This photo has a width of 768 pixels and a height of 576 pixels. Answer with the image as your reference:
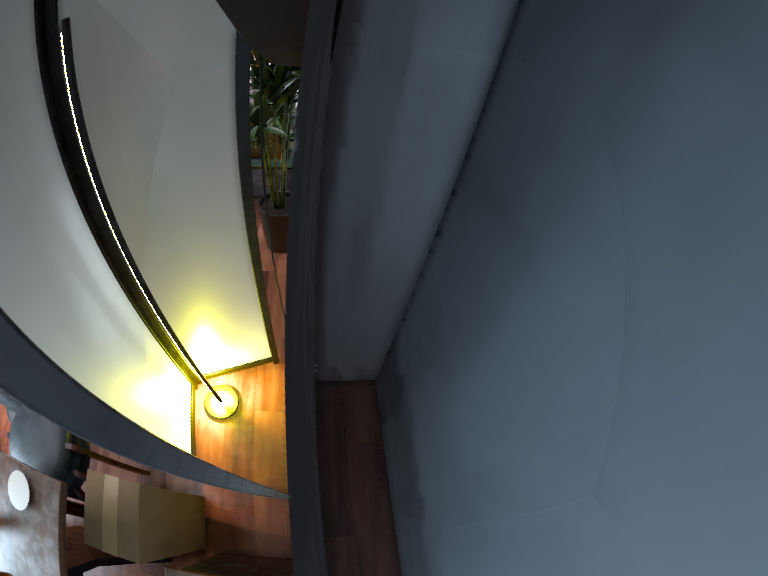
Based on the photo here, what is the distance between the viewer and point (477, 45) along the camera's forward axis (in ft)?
1.282

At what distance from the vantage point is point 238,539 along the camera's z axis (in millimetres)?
788

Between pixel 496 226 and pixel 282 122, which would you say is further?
pixel 282 122

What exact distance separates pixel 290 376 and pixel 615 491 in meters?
0.359

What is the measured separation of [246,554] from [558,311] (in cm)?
127.9

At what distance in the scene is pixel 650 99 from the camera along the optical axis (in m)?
0.172

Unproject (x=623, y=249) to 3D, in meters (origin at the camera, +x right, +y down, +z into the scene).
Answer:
(0.233, -0.037, 0.234)

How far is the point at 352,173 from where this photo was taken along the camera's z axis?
575 millimetres

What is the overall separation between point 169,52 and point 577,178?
0.678m

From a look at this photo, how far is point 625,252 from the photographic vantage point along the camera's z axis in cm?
23.2

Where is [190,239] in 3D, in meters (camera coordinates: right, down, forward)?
(-0.493, -0.124, 0.670)

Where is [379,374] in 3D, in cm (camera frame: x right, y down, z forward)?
(-1.9, 37.4, 129.4)

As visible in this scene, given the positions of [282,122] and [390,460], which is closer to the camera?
[390,460]

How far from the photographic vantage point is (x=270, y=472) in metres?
1.002

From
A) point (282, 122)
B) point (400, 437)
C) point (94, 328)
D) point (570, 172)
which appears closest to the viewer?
point (570, 172)

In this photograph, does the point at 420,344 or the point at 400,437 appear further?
the point at 400,437

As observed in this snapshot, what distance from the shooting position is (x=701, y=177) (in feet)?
0.459

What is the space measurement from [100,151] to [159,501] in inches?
34.58

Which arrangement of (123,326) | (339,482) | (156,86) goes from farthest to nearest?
(339,482) → (123,326) → (156,86)

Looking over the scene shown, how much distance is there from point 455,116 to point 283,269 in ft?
4.584

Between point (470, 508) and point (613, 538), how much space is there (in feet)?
1.126

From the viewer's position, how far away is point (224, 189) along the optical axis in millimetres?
623

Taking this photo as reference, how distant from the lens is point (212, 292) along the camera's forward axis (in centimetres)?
83.8
